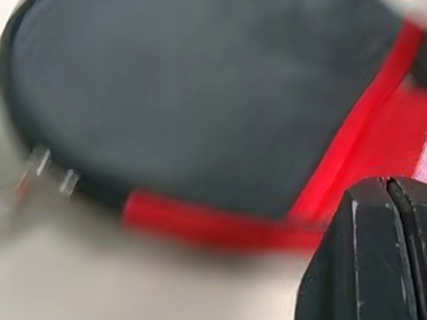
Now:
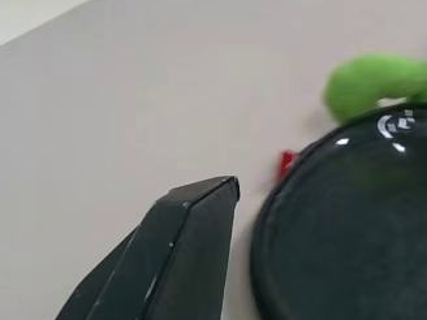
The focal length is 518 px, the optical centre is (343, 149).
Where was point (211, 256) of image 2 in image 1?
on the gripper
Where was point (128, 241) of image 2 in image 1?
on the gripper
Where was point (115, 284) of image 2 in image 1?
on the gripper
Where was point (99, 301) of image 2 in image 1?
on the gripper
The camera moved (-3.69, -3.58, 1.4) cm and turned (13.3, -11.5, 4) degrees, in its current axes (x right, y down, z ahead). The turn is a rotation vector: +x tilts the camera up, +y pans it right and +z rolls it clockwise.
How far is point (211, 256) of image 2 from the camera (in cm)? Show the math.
In image 1: it moves with the camera, so can't triangulate
Depth ≈ 8.3 cm
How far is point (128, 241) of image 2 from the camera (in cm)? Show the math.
In image 1: it moves with the camera, so can't triangulate
Depth ≈ 7.2 cm
